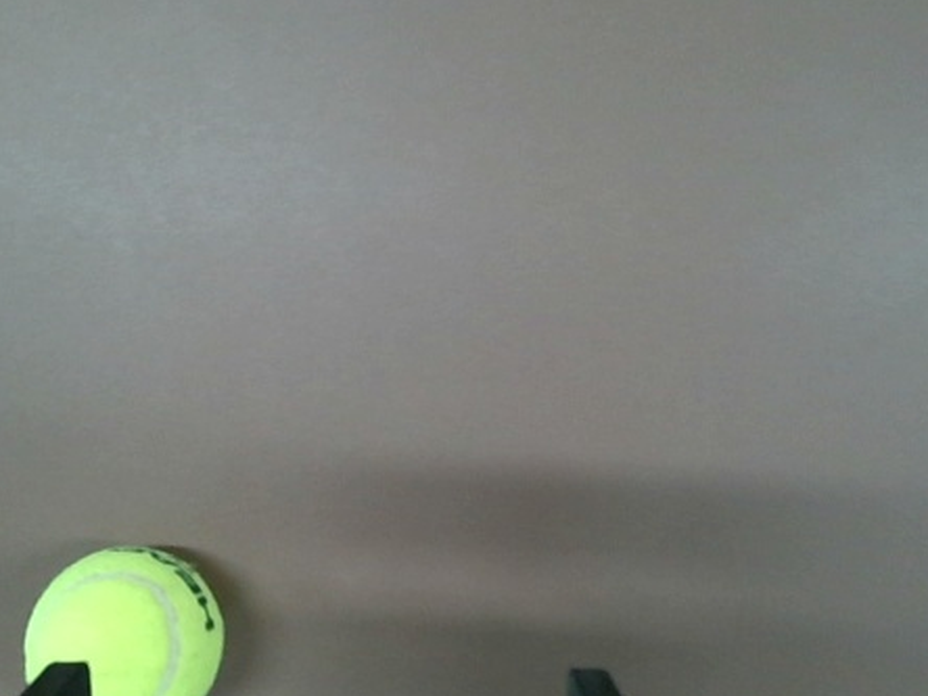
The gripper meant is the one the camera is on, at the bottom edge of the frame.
1. I'd like the distance from the camera to the tennis ball at column 130, row 609.
10.7 inches.
2. If the jaws kept going straight ahead, would they pass within 1 inch of the tennis ball at column 130, row 609?
No.
